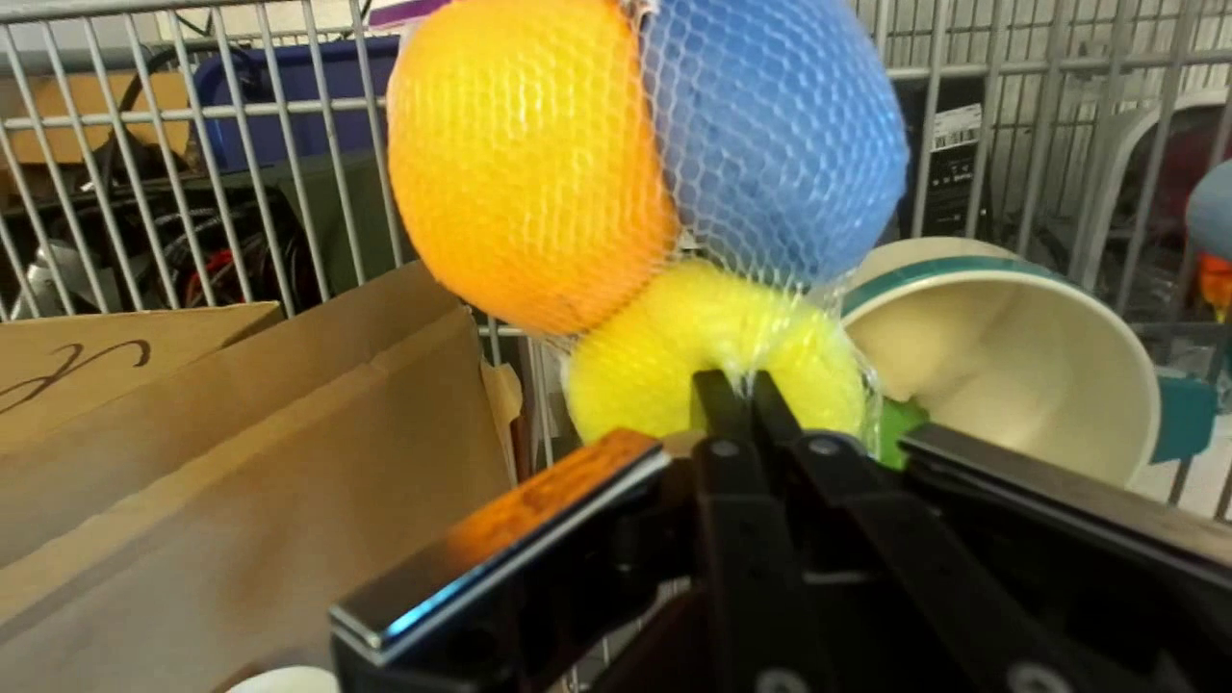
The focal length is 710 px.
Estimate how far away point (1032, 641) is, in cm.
7.4
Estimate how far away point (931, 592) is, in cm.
8.5
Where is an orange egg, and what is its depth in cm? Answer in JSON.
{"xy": [524, 160], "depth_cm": 15.3}
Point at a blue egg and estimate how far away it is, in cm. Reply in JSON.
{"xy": [781, 133], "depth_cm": 14.7}
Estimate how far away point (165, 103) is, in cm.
32.6
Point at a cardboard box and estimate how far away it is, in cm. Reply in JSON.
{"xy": [301, 455], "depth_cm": 24.5}
